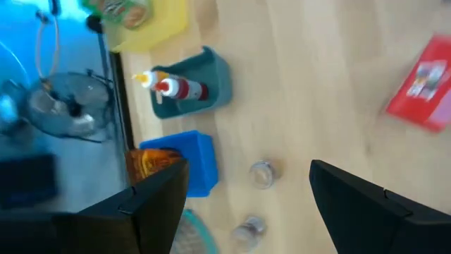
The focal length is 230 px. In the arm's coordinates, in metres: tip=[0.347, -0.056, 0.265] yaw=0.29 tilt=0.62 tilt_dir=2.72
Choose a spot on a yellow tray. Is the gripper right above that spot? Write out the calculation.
Yellow tray: pixel (166, 23)
Where the gripper would land: (319, 148)
Error right in the picture ≈ -0.279 m
Error up in the picture ≈ 0.249 m
Picture right, in the arm's axes = (cos(yaw), sin(yaw)) = (cos(0.29), sin(0.29)) = (0.958, 0.286)
Picture up, in the arm's axes = (-sin(yaw), cos(yaw)) = (-0.286, 0.958)
Move = error right × picture right + error up × picture up = -0.279 × (0.958, 0.286) + 0.249 × (-0.286, 0.958) = (-0.338, 0.159) m
New position = tip + move = (0.347, -0.056) + (-0.338, 0.159) = (0.009, 0.103) m
Length of the move = √((-0.338)² + 0.159²) = 0.374 m
Lined up (within 0.02 m)? 0.374 ≥ 0.02, so no
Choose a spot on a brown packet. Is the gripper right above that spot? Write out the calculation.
Brown packet: pixel (148, 161)
Where the gripper would land: (319, 148)
Error right in the picture ≈ -0.282 m
Error up in the picture ≈ -0.024 m
Picture right, in the arm's axes = (cos(yaw), sin(yaw)) = (cos(0.29), sin(0.29)) = (0.958, 0.286)
Picture up, in the arm's axes = (-sin(yaw), cos(yaw)) = (-0.286, 0.958)
Move = error right × picture right + error up × picture up = -0.282 × (0.958, 0.286) + (-0.024) × (-0.286, 0.958) = (-0.263, -0.104) m
New position = tip + move = (0.347, -0.056) + (-0.263, -0.104) = (0.084, -0.160) m
Length of the move = √((-0.263)² + (-0.104)²) = 0.283 m
Lined up (within 0.02 m)? 0.283 ≥ 0.02, so no
